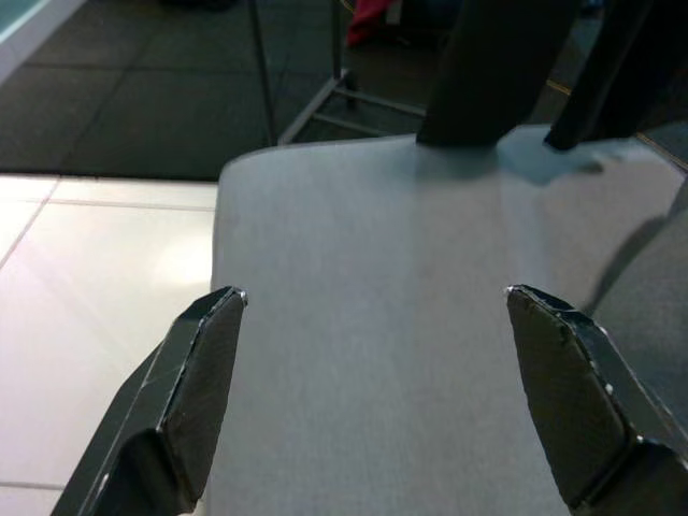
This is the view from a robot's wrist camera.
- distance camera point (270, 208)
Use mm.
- Relative to the camera, point (270, 208) sits at a depth of 461 millimeters.
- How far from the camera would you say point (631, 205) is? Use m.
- From where the picture was taken, point (631, 205) is about 0.46 meters away.
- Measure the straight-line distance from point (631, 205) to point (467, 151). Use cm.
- The distance of point (631, 205) from point (467, 151) is about 18 centimeters.
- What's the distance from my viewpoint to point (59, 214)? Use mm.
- From the lens, point (59, 214) is about 923 millimeters away.
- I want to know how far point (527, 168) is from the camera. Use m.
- Point (527, 168) appears at a camera distance of 0.49 meters.
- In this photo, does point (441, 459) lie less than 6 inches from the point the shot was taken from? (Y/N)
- N
